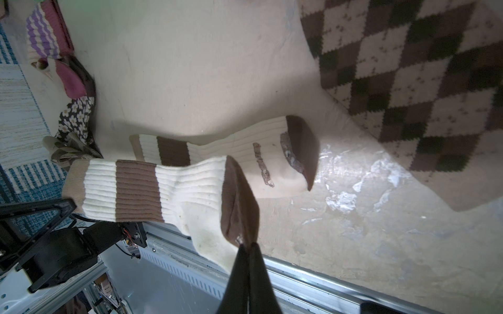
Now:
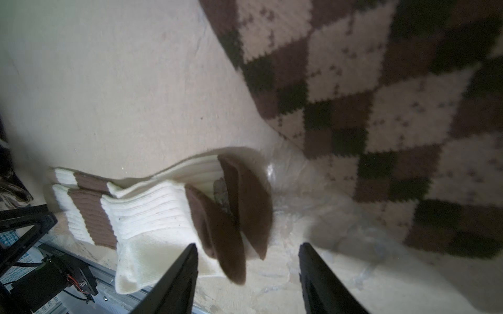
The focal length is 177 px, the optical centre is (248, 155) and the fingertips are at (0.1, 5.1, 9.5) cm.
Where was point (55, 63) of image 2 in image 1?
[165, 53]
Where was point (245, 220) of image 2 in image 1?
[303, 159]
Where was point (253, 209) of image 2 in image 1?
[309, 152]
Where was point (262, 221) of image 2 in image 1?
[313, 161]
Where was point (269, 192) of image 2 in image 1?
[319, 142]
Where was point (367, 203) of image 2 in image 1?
[387, 143]
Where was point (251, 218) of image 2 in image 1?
[307, 158]
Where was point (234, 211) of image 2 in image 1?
[296, 152]
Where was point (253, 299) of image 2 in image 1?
[293, 232]
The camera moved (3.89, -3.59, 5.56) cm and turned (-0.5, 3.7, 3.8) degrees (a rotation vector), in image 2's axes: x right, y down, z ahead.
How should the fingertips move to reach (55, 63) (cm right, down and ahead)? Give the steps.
Match in image 1: (165, 53)
Lens distortion: small
Corrected for the turn = (165, 53) rotated by (0.5, -3.7, -3.8) degrees = (143, 54)
Shift in x = 143 - 55 = 88 px
Pixels from centre = 143 - 248 = -105 px
Depth = (focal length * move right - pixels from centre * move ahead) / shift = (177 * 3.89 - (-105) * 5.56) / 88 = (688.53 - (-583.8)) / 88 = 1272.33 / 88 = 14.5 cm
Right of the camera ≈ -15.9 cm
Down from the camera ≈ -7.0 cm
From the fingertips = (right, down, depth) - fingertips = (-15.9, -7.0, 14.5) - (0.1, 5.1, 9.5) = (-16.0, -12.1, 5.0) cm
Would the fingertips close on that exact spot? no
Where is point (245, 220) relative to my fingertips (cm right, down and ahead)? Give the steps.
Match in image 1: (303, 159)
Lens distortion: small
Corrected for the turn = (303, 159) rotated by (0.5, -3.7, -3.8) degrees = (291, 154)
Shift in y = 154 - 220 = -66 px
Pixels from centre = 154 - 155 = -1 px
Depth = (focal length * move down - pixels from centre * move ahead) / shift = (177 * (-3.59) - (-1) * 5.56) / (-66) = (-635.43 - (-5.56)) / (-66) = -629.87 / (-66) = 9.5 cm
Right of the camera ≈ -0.2 cm
Down from the camera ≈ 3.2 cm
From the fingertips = (right, down, depth) - fingertips = (-0.2, 3.2, 9.5) - (0.1, 5.1, 9.5) = (-0.3, -1.9, 0.0) cm
Would the fingertips close on that exact spot? maybe
